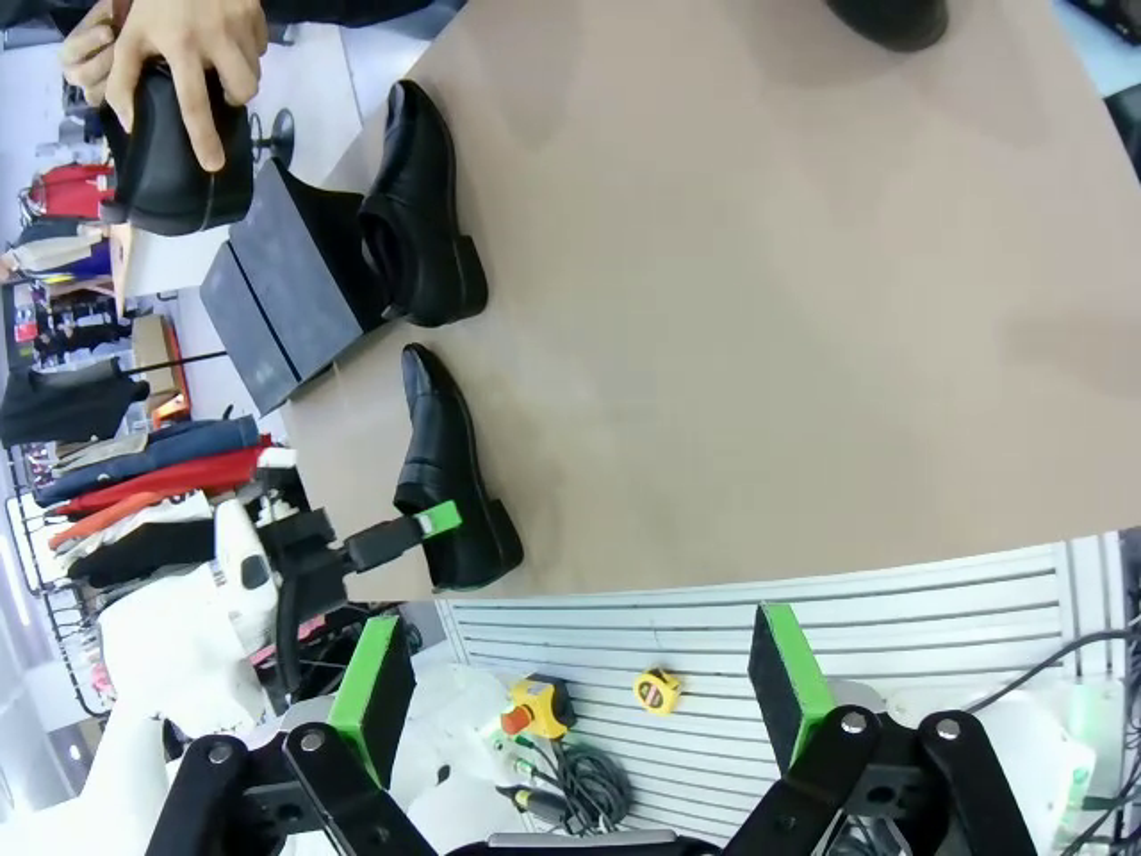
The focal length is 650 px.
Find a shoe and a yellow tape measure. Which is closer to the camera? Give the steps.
Shoe: at (469, 557), depth ~ 65.0 cm
Yellow tape measure: at (655, 687), depth ~ 76.0 cm
Compare the depths: 65.0 < 76.0
Closer to the camera: shoe
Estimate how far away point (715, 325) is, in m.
0.45
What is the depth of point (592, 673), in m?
0.88
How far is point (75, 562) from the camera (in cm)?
147.2
